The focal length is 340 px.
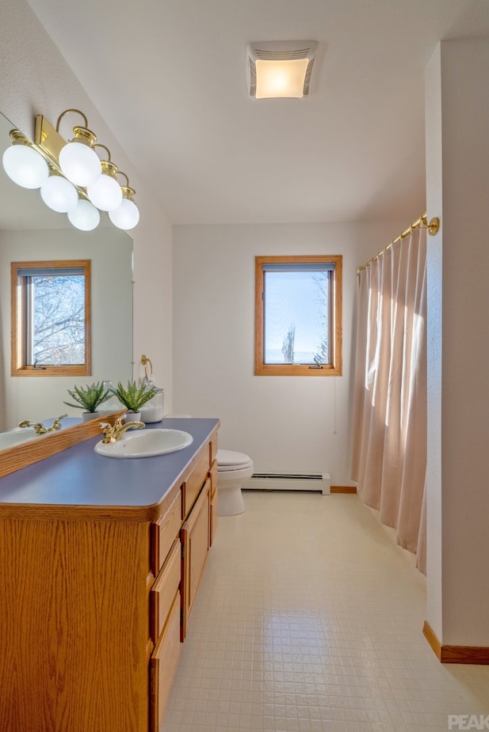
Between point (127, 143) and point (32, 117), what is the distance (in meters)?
0.76

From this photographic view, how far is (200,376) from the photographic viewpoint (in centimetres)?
298

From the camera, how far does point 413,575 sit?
180 centimetres

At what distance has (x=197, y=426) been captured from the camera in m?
1.84

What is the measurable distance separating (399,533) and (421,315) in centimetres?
118

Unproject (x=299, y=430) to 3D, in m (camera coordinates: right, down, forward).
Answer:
(0.47, 0.55, 2.92)

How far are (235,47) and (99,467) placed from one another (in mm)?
1602

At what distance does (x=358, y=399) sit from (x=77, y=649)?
93.7 inches

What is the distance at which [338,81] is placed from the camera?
1.41 m

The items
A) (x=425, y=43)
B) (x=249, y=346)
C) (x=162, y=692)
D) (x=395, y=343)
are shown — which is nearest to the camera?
(x=162, y=692)

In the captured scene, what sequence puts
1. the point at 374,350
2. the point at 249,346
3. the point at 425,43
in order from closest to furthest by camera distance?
1. the point at 425,43
2. the point at 374,350
3. the point at 249,346

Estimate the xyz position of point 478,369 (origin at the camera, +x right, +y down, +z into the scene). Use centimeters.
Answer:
(88, 1, 128)

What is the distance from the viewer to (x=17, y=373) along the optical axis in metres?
1.13

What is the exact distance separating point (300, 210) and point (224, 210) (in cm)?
60

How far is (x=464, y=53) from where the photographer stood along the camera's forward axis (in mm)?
1259

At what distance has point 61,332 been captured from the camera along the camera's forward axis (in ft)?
4.36

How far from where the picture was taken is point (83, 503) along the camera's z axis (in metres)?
0.82

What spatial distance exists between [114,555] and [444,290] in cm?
139

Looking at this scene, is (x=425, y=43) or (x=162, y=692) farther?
(x=425, y=43)

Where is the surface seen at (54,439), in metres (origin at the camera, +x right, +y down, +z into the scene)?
(-0.70, 0.27, 1.27)

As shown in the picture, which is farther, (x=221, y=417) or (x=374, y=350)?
(x=221, y=417)

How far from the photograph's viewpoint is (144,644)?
0.83 m

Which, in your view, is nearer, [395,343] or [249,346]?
[395,343]
